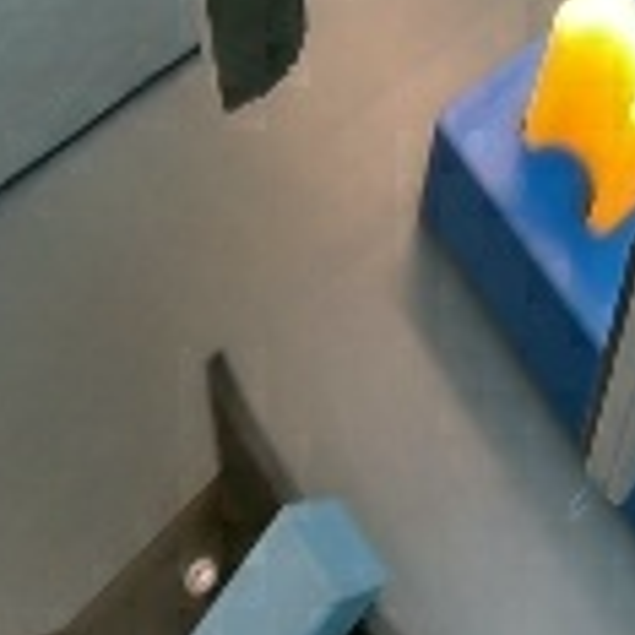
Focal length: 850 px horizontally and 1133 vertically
Which is nearest the camera out of the surface at (143, 24) and the surface at (594, 561)? Answer in JSON. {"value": "surface at (594, 561)"}
Can you tell me whether the surface at (257, 583) or the surface at (605, 322) is closer to the camera? Answer in JSON. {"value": "surface at (257, 583)"}
Is it the surface at (540, 572) or the surface at (339, 268) that's farther from the camera? Answer in JSON. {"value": "surface at (339, 268)"}
